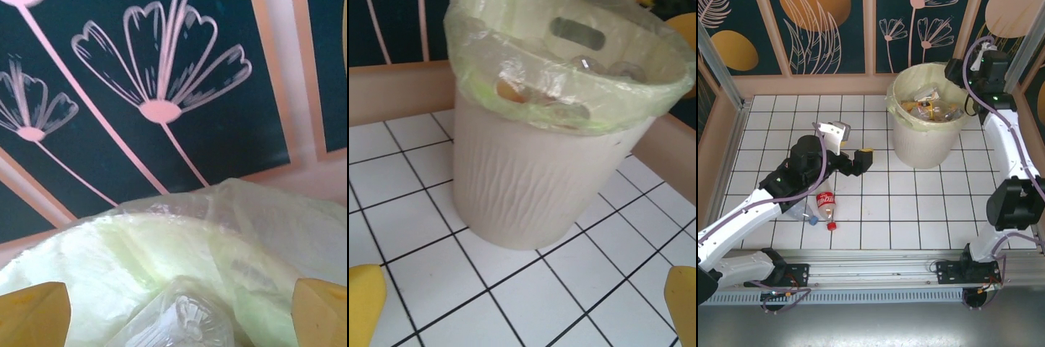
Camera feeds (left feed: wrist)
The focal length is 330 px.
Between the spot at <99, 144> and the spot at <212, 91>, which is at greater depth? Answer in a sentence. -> In this photo, of the spot at <99, 144> and the spot at <212, 91>, the more distant one is the spot at <99, 144>.
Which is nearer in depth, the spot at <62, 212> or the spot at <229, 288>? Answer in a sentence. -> Between the spot at <62, 212> and the spot at <229, 288>, the lens is nearest to the spot at <229, 288>.
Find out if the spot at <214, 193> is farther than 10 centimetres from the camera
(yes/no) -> Yes
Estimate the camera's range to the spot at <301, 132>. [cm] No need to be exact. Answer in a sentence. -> The range from the camera to the spot at <301, 132> is 37 centimetres.
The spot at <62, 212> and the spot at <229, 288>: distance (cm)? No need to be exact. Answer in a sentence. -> Measured in 3D, the distance from the spot at <62, 212> to the spot at <229, 288> is 33 centimetres.
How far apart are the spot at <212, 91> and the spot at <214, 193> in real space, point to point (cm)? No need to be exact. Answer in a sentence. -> The Euclidean distance from the spot at <212, 91> to the spot at <214, 193> measures 19 centimetres.
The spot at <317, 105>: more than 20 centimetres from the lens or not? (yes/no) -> Yes
